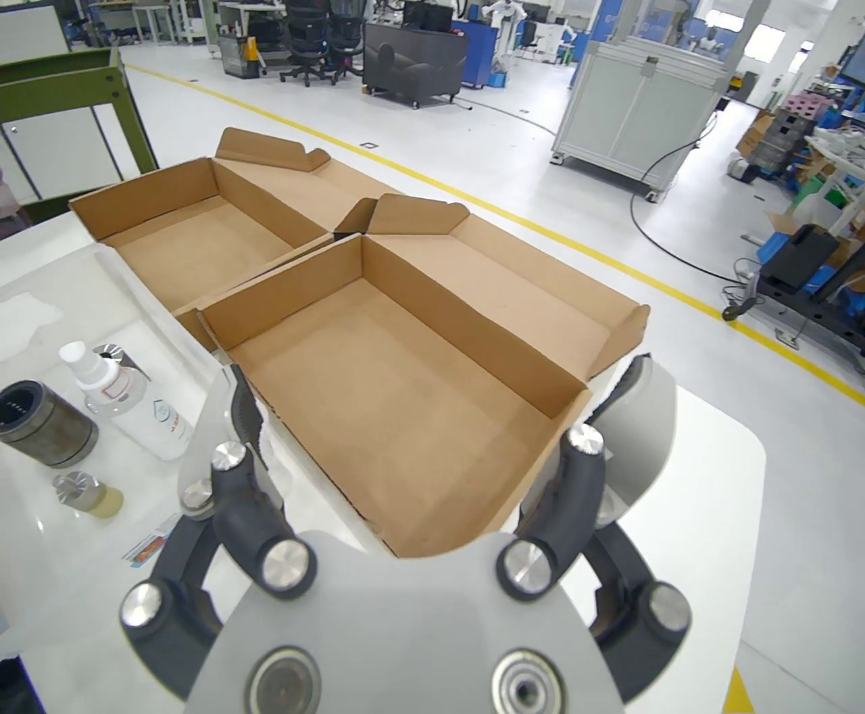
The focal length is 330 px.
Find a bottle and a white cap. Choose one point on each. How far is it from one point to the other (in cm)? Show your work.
Bottle: at (118, 393), depth ≈ 21.7 cm
White cap: at (94, 372), depth ≈ 20.3 cm
Offset across the image ≈ 1.6 cm
Depth offset = 21.7 - 20.3 = 1.4 cm
Distance = √(offset across the image² + depth offset²) = √(1.6² + 1.4²) = 2.1 cm
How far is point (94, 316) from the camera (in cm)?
34.6
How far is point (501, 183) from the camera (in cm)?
220.8
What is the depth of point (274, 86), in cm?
316.6
